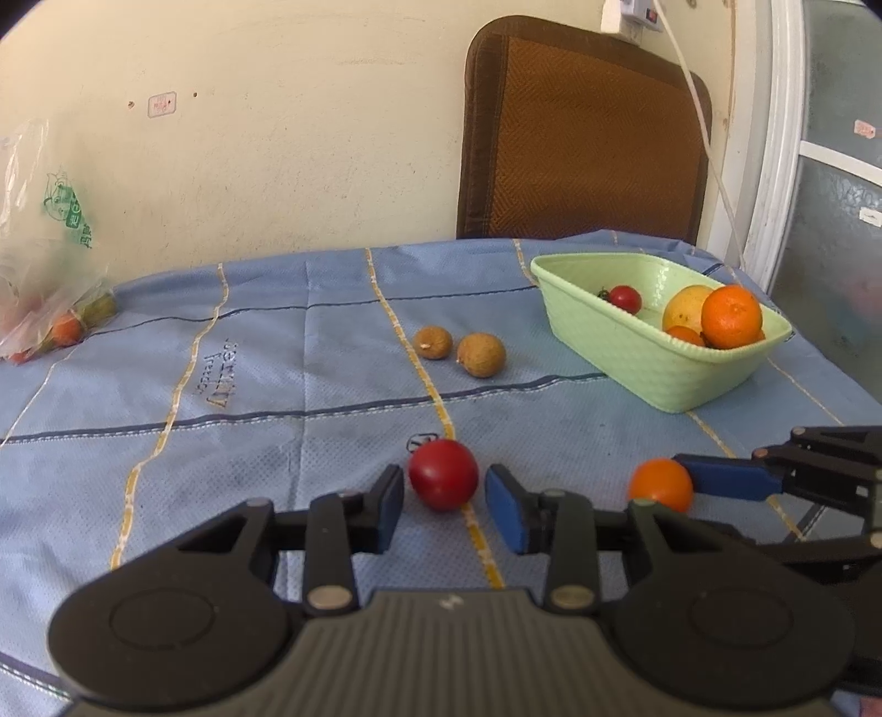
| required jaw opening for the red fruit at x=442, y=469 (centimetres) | 3 |
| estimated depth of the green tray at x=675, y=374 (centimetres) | 21 |
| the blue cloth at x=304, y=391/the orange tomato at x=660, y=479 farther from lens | blue cloth |
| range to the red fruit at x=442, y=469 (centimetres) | 15 |
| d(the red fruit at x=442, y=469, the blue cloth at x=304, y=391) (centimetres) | 12 |
